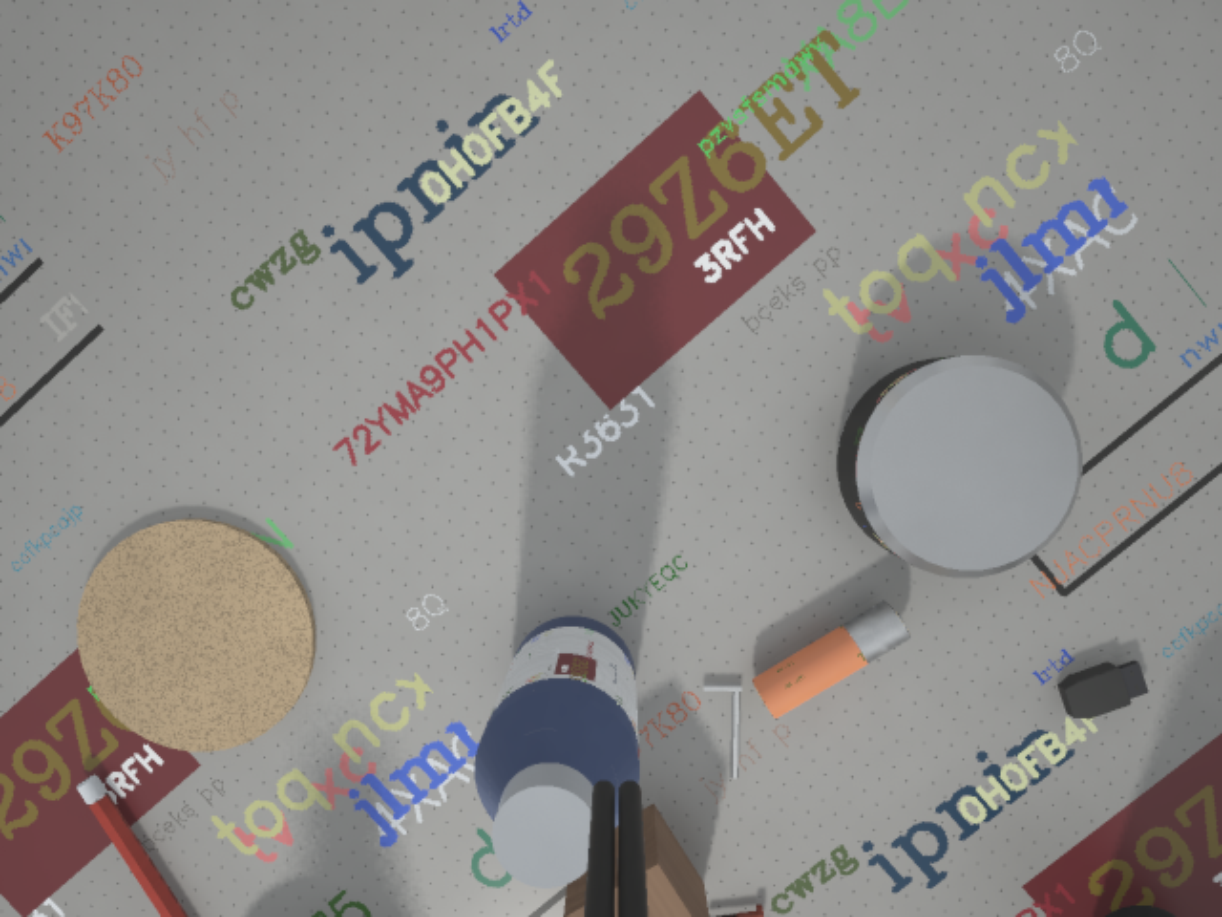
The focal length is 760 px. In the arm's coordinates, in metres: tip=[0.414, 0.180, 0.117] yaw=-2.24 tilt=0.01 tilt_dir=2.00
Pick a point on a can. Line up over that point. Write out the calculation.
Can: at (961, 465)
Where the gripper would land: (620, 603)
Error right in the picture ≈ 0.127 m
Error up in the picture ≈ 0.063 m
Picture right, in the arm's axes = (cos(yaw), sin(yaw)) = (cos(-2.24), sin(-2.24)) = (-0.620, -0.784)
Picture up, in the arm's axes = (-sin(yaw), cos(yaw)) = (0.784, -0.620)
Move = error right · picture right + error up · picture up = 0.127 · (-0.620, -0.784) + 0.063 · (0.784, -0.620) = (-0.029, -0.139) m
Target = tip + move = (0.414, 0.180) + (-0.029, -0.139) = (0.385, 0.041) m
Distance to move = √((-0.029)² + (-0.139)²) = 0.142 m
Already lined up (within 0.02 m)? 0.142 ≥ 0.02, so no
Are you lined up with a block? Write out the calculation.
Block: at (663, 874)
Where the gripper would land: (620, 603)
Error right in the picture ≈ 0.017 m
Error up in the picture ≈ -0.094 m
Picture right, in the arm's axes = (cos(yaw), sin(yaw)) = (cos(-2.24), sin(-2.24)) = (-0.620, -0.784)
Picture up, in the arm's axes = (-sin(yaw), cos(yaw)) = (0.784, -0.620)
Move = error right · picture right + error up · picture up = 0.017 · (-0.620, -0.784) + (-0.094) · (0.784, -0.620) = (-0.084, 0.045) m
Target = tip + move = (0.414, 0.180) + (-0.084, 0.045) = (0.330, 0.225) m
Distance to move = √((-0.084)² + 0.045²) = 0.095 m
Lined up (within 0.02 m)? 0.095 ≥ 0.02, so no
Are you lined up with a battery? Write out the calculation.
Battery: at (831, 658)
Where the gripper would land: (620, 603)
Error right in the picture ≈ 0.086 m
Error up in the picture ≈ -0.017 m
Picture right, in the arm's axes = (cos(yaw), sin(yaw)) = (cos(-2.24), sin(-2.24)) = (-0.620, -0.784)
Picture up, in the arm's axes = (-sin(yaw), cos(yaw)) = (0.784, -0.620)
Move = error right · picture right + error up · picture up = 0.086 · (-0.620, -0.784) + (-0.017) · (0.784, -0.620) = (-0.067, -0.057) m
Target = tip + move = (0.414, 0.180) + (-0.067, -0.057) = (0.347, 0.123) m
Distance to move = √((-0.067)² + (-0.057)²) = 0.088 m
Lined up (within 0.02 m)? 0.088 ≥ 0.02, so no
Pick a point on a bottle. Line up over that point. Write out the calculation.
Bottle: at (556, 747)
Where the gripper would land: (620, 603)
Error right in the picture ≈ -0.019 m
Error up in the picture ≈ -0.016 m
Picture right, in the arm's axes = (cos(yaw), sin(yaw)) = (cos(-2.24), sin(-2.24)) = (-0.620, -0.784)
Picture up, in the arm's axes = (-sin(yaw), cos(yaw)) = (0.784, -0.620)
Move = error right · picture right + error up · picture up = -0.019 · (-0.620, -0.784) + (-0.016) · (0.784, -0.620) = (-0.001, 0.025) m
Target = tip + move = (0.414, 0.180) + (-0.001, 0.025) = (0.413, 0.205) m
Distance to move = √((-0.001)² + 0.025²) = 0.025 m
Already lined up (within 0.02 m)? 0.025 ≥ 0.02, so no
